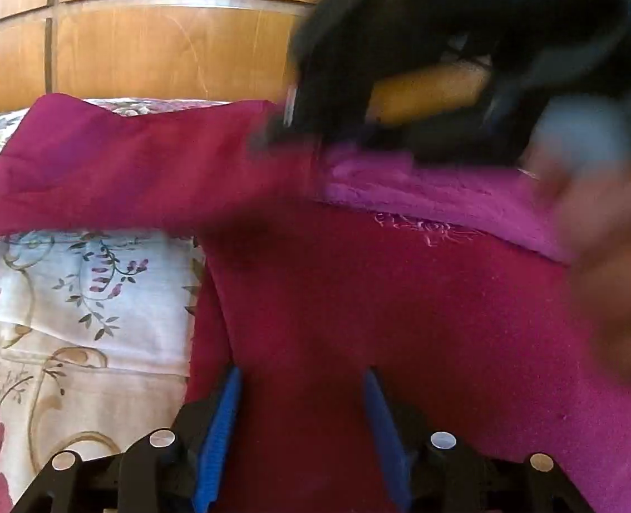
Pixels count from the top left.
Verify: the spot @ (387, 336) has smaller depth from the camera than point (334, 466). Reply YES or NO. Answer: NO
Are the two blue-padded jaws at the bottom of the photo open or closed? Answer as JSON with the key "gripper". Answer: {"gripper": "open"}
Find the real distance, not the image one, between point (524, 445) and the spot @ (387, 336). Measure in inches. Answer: 3.0 inches
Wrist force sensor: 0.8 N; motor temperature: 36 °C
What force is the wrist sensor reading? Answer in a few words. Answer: 0.8 N
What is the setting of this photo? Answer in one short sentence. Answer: It looks like a bed with a floral-patterned cover.
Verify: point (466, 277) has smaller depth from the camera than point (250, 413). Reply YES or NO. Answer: NO
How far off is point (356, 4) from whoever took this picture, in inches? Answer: 2.9 inches
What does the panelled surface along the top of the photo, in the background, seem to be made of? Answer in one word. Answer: Wood
